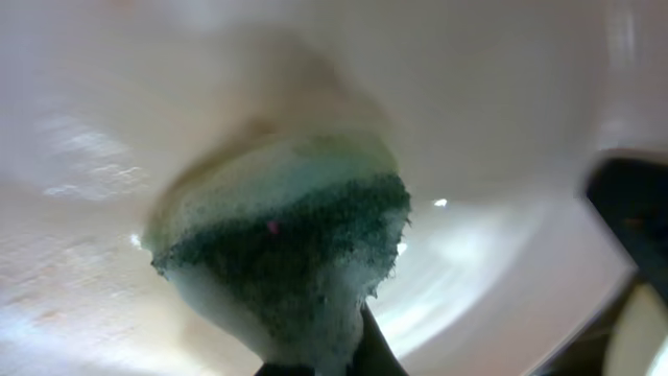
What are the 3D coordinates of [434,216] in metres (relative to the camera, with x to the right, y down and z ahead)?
(0.030, 0.008, 0.102)

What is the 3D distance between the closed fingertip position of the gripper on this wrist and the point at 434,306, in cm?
4.7

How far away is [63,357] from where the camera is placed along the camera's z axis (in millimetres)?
88

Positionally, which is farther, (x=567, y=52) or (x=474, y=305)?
(x=474, y=305)

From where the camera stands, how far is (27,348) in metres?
0.084

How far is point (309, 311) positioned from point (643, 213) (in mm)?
97

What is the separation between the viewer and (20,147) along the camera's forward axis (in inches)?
2.47

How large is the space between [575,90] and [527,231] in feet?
0.159

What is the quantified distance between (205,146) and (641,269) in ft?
0.406

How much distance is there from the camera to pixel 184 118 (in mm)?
69

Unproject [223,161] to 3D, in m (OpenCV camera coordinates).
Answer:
(-0.025, -0.006, 0.076)

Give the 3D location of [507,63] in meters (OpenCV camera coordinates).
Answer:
(0.042, -0.031, 0.082)

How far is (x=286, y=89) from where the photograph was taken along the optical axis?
0.235 feet

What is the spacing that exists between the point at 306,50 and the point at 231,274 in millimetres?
51

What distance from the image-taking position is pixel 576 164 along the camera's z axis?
10.6 centimetres

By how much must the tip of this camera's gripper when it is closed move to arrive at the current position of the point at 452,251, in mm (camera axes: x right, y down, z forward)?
(40, -13, 16)

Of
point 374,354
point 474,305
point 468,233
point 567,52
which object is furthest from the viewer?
point 474,305

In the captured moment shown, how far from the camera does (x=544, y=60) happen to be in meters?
0.085

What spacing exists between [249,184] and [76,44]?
40 millimetres

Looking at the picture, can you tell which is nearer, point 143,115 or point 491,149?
point 143,115

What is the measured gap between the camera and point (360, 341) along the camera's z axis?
6.5 cm

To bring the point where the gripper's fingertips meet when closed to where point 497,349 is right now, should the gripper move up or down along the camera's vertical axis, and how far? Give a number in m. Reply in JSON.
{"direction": "down", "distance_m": 0.033}

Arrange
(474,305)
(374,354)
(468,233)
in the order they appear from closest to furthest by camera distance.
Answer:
(374,354), (468,233), (474,305)

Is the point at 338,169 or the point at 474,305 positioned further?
the point at 474,305

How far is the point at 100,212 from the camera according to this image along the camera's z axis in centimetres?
7.4

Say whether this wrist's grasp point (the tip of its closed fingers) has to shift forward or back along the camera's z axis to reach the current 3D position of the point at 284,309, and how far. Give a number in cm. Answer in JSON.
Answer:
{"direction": "back", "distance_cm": 2.2}

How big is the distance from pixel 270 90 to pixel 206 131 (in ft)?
0.053
